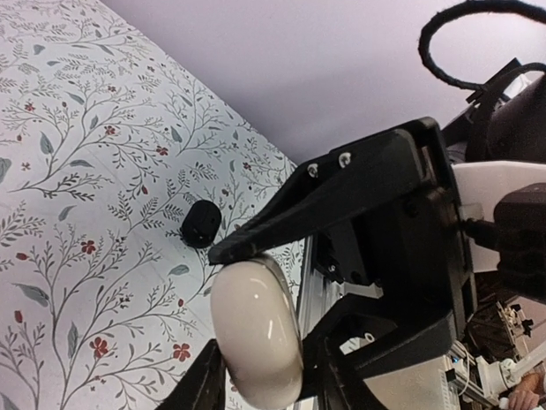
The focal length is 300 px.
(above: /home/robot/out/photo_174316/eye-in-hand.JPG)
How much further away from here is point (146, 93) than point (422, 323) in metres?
My estimate is 0.315 m.
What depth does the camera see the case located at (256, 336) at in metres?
The case located at (256, 336) sits about 0.076 m away.
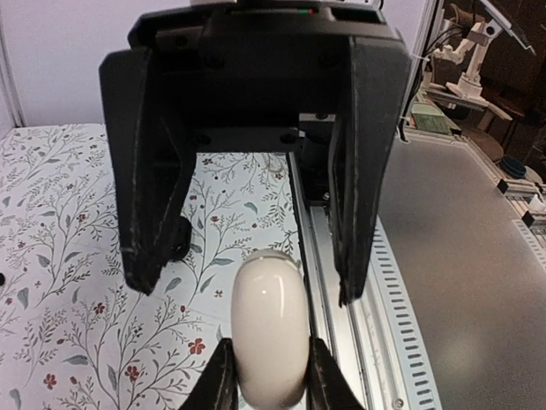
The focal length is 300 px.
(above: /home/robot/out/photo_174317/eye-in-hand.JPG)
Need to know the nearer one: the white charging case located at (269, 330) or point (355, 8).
Pretty sure it's the white charging case located at (269, 330).
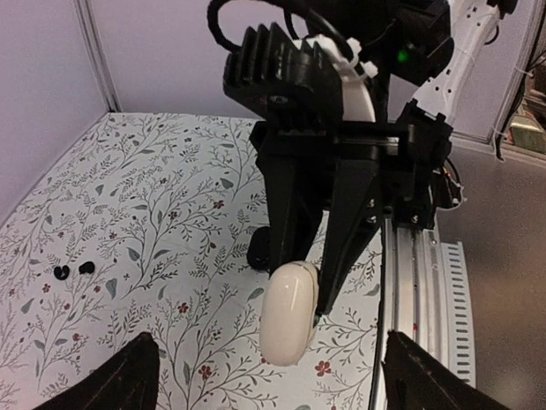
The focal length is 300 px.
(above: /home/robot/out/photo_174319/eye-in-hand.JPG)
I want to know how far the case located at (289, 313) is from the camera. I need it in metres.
0.129 m or so.
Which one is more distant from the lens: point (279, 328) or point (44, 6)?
Point (44, 6) is further away.
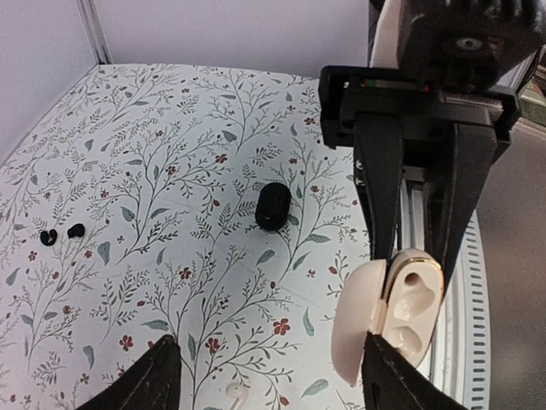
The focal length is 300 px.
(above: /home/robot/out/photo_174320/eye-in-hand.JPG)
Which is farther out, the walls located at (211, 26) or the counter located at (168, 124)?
That would be the walls.
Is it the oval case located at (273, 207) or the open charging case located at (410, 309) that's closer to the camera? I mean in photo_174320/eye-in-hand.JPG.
The open charging case is closest.
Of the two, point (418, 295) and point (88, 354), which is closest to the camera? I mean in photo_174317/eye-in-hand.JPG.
Point (88, 354) sits closer.
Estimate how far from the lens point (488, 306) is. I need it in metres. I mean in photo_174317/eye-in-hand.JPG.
It's roughly 0.339 m from the lens.
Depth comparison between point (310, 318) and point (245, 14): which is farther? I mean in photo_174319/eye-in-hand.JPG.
Point (245, 14).
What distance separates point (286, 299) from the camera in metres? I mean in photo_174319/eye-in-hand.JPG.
It's 0.131 m away.
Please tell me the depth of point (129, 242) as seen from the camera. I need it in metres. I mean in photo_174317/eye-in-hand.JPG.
0.078 m or so.
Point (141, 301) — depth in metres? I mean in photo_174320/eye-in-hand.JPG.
About 0.305 m.
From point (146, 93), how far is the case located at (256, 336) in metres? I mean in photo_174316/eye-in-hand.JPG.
About 0.445 m apart.
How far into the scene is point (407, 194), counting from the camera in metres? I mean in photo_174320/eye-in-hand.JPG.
About 0.398 m from the camera.
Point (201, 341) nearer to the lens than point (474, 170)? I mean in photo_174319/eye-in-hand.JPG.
Yes.
